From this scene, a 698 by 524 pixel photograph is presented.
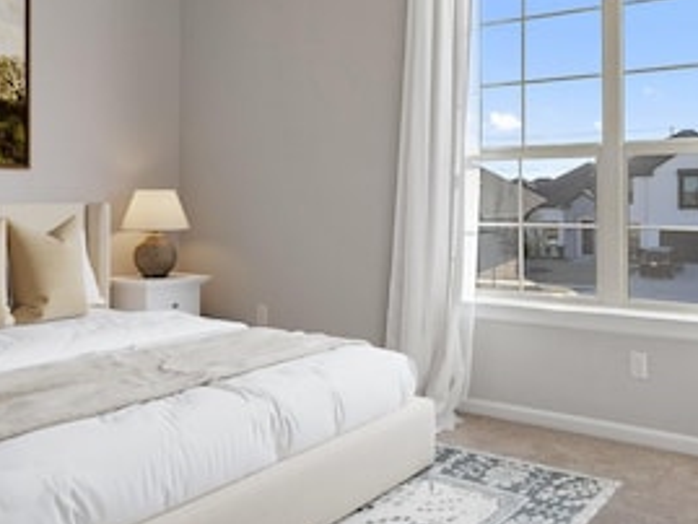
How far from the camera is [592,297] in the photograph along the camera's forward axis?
12.0ft

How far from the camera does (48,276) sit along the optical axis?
3.43m

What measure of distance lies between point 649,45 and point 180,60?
3.01m

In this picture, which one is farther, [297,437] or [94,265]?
[94,265]

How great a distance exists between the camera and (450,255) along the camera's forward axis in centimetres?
380

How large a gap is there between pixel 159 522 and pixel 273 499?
41cm

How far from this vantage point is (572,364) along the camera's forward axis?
11.9 ft

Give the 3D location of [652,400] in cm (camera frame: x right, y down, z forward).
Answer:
(137, 61, 343)

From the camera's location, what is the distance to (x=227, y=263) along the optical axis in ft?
15.9

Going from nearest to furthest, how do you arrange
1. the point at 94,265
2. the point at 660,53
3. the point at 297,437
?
the point at 297,437 < the point at 660,53 < the point at 94,265

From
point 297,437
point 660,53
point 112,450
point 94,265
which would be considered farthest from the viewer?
point 94,265

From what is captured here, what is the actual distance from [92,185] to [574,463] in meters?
3.13

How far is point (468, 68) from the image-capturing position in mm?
3715

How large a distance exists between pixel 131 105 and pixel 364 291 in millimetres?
1944

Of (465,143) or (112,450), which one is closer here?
(112,450)

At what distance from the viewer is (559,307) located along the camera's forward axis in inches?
145

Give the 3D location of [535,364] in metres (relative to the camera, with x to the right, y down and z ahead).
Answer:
(0.92, 0.49, 3.74)

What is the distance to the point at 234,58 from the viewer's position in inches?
186

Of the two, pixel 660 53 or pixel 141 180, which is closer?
pixel 660 53

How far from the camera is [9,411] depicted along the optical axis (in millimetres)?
1998

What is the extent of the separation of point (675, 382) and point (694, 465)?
0.35m

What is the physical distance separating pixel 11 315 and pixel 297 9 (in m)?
2.35

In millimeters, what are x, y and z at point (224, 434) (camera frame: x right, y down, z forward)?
(-350, 477, 2138)
